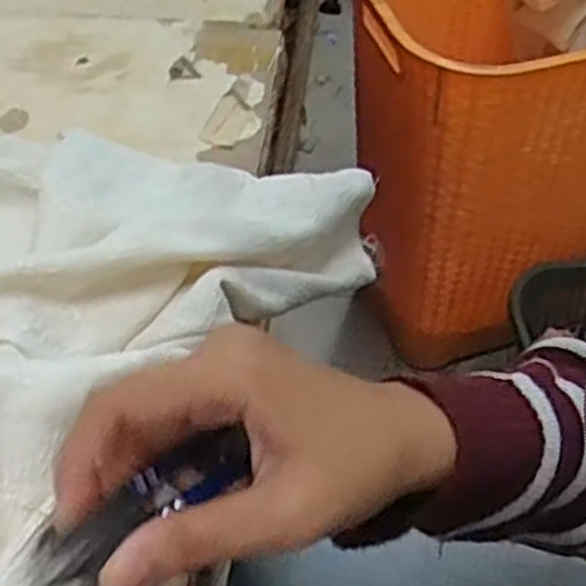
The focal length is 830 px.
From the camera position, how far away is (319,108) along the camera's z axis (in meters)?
1.778

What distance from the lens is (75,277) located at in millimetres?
324

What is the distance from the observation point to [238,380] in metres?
0.253

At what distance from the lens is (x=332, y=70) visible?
181.0 centimetres

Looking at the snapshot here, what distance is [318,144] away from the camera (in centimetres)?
163.1

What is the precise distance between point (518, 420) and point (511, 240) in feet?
2.523

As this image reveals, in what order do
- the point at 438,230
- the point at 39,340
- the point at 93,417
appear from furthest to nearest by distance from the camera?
the point at 438,230 → the point at 39,340 → the point at 93,417

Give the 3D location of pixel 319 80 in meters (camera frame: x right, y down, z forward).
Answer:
(0.056, -0.436, 1.725)

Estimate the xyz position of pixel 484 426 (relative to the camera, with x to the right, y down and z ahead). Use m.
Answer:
(0.076, 0.053, 0.323)

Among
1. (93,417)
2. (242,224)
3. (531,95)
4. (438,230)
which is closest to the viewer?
(93,417)

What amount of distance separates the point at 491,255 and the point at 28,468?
2.890 feet

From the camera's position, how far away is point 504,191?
38.23 inches

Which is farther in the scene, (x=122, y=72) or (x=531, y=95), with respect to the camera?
(x=531, y=95)

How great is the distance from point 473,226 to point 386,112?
17.4 centimetres

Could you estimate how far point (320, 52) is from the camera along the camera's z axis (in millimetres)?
1797

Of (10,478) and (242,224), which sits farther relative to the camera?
(242,224)

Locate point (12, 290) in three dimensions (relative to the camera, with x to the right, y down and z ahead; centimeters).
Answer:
(-10.1, -0.1, 31.5)

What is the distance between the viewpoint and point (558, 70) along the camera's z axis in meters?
0.799

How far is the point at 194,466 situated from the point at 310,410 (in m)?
0.050

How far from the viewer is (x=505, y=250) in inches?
42.22

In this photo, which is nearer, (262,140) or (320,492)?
(320,492)

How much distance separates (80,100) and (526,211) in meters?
0.637

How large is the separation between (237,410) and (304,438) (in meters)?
0.022
